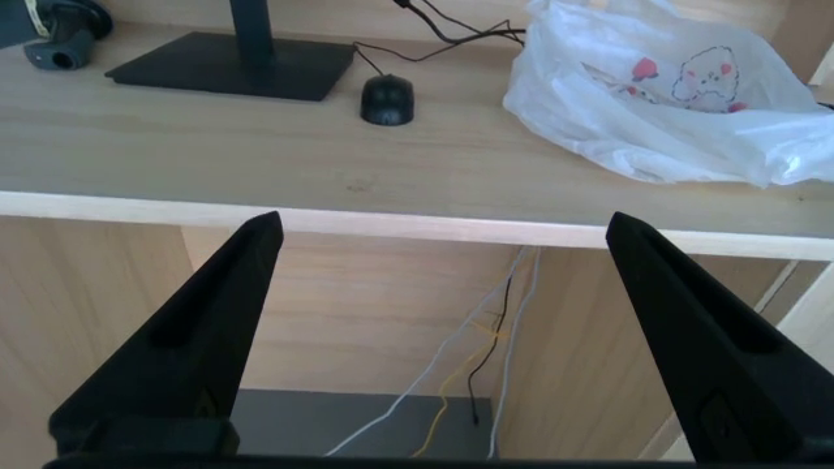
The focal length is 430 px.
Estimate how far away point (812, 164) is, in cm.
26.1
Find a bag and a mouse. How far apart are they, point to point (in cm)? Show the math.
Bag: pixel (665, 93), depth ≈ 46.4 cm
Mouse: pixel (388, 90), depth ≈ 37.5 cm
Offset in the image plane ≈ 30.0 cm
Depth offset = 46.4 - 37.5 = 8.9 cm
Total distance = √(offset in the image plane² + depth offset²) = √(30.0² + 8.9²) = 31.3 cm
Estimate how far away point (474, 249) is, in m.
0.827
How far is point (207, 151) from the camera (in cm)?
31.5
